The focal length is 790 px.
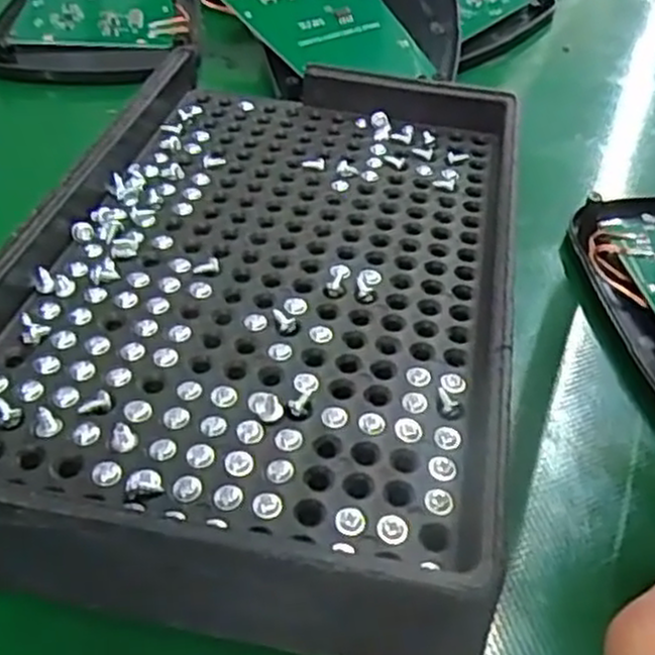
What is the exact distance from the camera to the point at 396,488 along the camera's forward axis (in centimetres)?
12.0

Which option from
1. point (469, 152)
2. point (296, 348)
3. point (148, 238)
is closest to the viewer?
point (296, 348)

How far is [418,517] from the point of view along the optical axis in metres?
0.116

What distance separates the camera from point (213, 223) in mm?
165

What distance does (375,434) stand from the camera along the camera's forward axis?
5.00 inches

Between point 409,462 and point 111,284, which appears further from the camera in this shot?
point 111,284

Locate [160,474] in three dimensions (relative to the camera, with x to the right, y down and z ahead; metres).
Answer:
(-0.025, 0.022, 0.120)

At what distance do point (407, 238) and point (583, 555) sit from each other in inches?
2.73

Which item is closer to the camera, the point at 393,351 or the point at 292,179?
the point at 393,351

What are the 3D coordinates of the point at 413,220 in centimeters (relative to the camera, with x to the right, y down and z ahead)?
(1.9, -2.3, 16.9)

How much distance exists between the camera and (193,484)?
0.118 m

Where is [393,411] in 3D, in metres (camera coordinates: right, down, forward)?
(0.011, 0.014, 0.130)

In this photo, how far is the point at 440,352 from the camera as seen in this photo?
0.462 ft

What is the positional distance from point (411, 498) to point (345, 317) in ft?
0.130

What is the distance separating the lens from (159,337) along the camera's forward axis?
141 millimetres

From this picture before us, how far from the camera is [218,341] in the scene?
0.462 ft

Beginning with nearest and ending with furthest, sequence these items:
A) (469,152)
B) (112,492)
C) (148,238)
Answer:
(112,492)
(148,238)
(469,152)

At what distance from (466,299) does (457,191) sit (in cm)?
3.7

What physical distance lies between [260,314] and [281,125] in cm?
7.0

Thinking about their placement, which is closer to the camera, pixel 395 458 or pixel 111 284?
pixel 395 458

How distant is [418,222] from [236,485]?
7.5 centimetres

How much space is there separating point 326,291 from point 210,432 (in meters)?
0.039

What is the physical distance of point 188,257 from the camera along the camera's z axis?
15.6 cm
